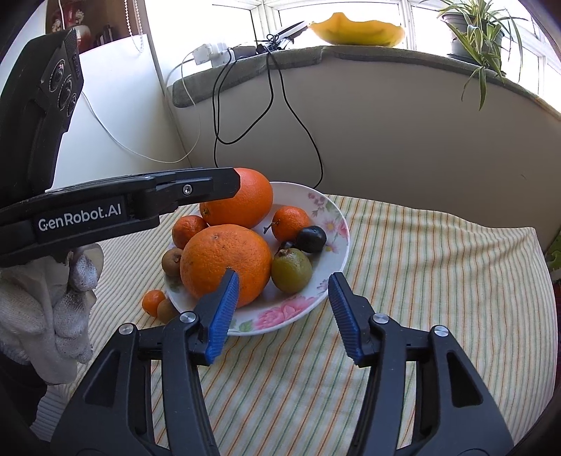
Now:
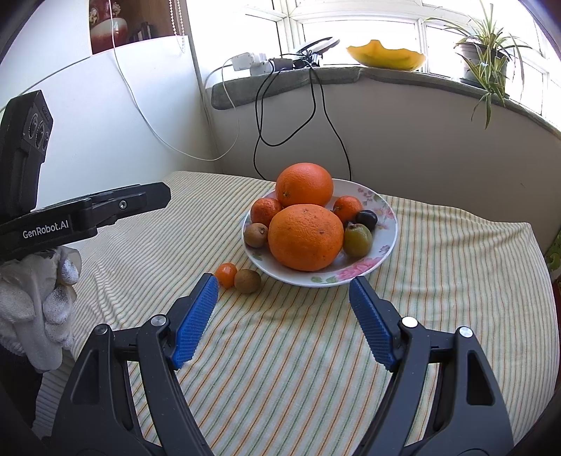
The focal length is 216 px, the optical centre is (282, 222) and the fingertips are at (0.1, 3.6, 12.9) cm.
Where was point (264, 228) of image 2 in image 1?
[180, 256]
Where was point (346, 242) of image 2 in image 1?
[273, 274]
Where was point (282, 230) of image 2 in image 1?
[185, 264]
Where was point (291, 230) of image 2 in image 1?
[193, 265]
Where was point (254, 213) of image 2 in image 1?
[174, 236]
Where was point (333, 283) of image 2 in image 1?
[247, 332]
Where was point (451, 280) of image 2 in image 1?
[425, 319]
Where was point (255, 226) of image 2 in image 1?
[171, 254]
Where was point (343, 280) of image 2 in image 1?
[261, 327]
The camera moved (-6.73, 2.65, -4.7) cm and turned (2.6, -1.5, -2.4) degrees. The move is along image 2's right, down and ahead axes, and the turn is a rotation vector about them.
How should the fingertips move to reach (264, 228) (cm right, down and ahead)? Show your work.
In image 1: (180, 256)
Lens distortion: too large to triangulate
Depth by eye ≈ 22.0 cm
Right of the camera = (x − centre x) × depth / focal length = (264 − 282) × 22.0 / 216 = -1.8 cm
Down from the camera = (y − centre y) × depth / focal length = (228 − 222) × 22.0 / 216 = 0.6 cm
From the fingertips = (right, down, depth) − fingertips = (-1.8, 0.6, 22.0) − (0.1, 3.6, 12.9) = (-1.9, -3.0, 9.1) cm
Is that point where the fingertips would close? no
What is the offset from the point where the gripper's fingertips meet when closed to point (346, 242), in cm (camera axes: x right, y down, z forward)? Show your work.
In image 1: (273, 274)
Lens distortion: small
Without the rotation = (273, 274) rotated by (-2.6, 1.5, 2.4) degrees = (276, 284)
Shift in x = 276 − 346 = -70 px
Pixels from centre = 276 − 282 = -6 px
Depth = (focal length × move right − pixels from centre × move ahead) / shift = (216 × (-6.73) − (-6) × (-4.7)) / (-70) = (-1453.68 − 28.2) / (-70) = -1481.88 / (-70) = 21.2 cm
Right of the camera ≈ 6.5 cm
Down from the camera ≈ 2.0 cm
From the fingertips = (right, down, depth) − fingertips = (6.5, 2.0, 21.2) − (0.1, 3.6, 12.9) = (6.4, -1.6, 8.3) cm
Is that point where the fingertips would close? no
